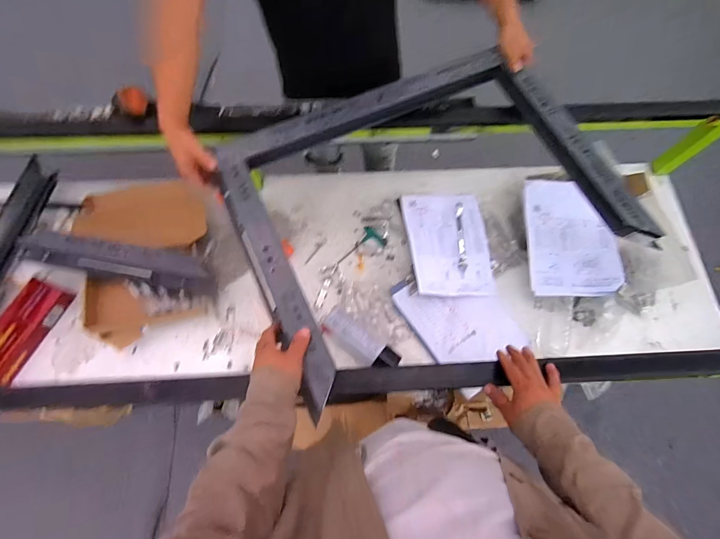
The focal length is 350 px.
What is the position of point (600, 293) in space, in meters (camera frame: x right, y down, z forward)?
(0.577, 0.057, 0.844)

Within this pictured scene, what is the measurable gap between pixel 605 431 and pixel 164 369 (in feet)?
5.61

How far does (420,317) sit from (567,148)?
1.557 feet

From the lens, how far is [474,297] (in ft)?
2.86

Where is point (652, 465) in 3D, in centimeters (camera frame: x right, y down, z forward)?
(115.9, 78.0, 139.6)

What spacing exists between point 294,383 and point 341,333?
0.33 meters

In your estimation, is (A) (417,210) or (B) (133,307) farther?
(A) (417,210)

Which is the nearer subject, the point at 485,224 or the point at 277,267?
the point at 277,267

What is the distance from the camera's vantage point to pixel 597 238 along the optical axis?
876 millimetres

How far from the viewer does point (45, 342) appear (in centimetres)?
84.1

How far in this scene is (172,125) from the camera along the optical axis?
0.65 meters

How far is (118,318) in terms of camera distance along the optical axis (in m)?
0.80

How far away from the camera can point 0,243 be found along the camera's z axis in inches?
33.35

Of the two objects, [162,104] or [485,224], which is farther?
[485,224]

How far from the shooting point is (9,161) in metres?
1.08

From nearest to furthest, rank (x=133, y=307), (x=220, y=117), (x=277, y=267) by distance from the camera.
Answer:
(x=277, y=267) → (x=133, y=307) → (x=220, y=117)

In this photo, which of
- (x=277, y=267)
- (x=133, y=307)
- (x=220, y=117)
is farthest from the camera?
(x=220, y=117)

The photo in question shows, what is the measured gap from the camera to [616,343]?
2.824ft

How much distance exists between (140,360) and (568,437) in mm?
891

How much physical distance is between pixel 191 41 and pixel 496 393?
821 mm

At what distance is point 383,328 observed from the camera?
2.879 ft

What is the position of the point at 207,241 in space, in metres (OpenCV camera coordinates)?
(-0.408, -0.074, 0.941)

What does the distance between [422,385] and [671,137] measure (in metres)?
1.40
